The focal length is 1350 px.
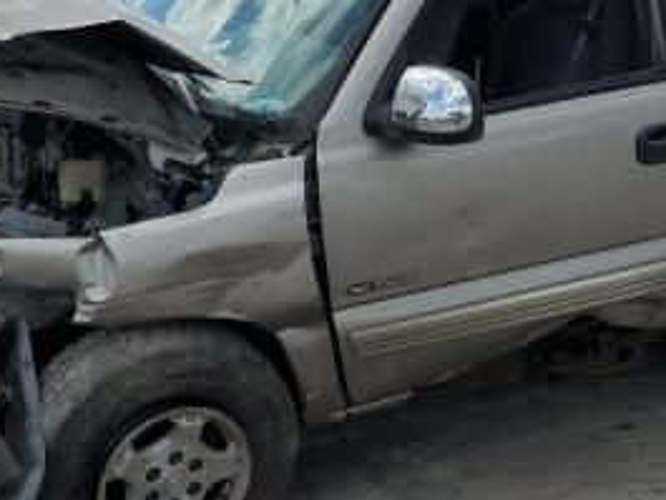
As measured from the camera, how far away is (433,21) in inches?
162

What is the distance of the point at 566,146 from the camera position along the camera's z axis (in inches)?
164

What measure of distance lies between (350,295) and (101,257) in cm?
75

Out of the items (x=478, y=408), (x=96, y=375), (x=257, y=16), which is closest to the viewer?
(x=96, y=375)

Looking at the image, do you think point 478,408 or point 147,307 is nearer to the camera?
point 147,307

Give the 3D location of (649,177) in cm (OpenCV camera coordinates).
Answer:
(102, -24, 434)

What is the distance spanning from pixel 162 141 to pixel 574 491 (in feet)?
6.17

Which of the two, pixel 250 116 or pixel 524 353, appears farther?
pixel 524 353

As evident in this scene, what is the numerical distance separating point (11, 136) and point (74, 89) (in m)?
0.36

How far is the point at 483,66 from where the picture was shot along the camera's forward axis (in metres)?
4.60

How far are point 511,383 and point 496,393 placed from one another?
0.35 metres

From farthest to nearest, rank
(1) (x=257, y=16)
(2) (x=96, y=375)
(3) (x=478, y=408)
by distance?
1. (3) (x=478, y=408)
2. (1) (x=257, y=16)
3. (2) (x=96, y=375)

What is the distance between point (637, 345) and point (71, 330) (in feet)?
7.68

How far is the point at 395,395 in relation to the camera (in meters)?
4.20

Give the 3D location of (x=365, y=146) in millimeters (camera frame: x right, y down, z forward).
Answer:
(93, -294, 3845)

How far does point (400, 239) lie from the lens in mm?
3939

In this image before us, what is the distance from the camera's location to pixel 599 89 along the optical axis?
4285 mm

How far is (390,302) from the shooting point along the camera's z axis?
157 inches

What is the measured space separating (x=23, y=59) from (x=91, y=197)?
462 millimetres

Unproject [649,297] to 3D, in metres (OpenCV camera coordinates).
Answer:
(1.06, 0.16, 4.51)

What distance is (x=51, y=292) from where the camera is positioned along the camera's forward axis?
12.0 ft

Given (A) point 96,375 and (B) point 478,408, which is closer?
(A) point 96,375

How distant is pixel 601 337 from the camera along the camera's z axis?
491 centimetres
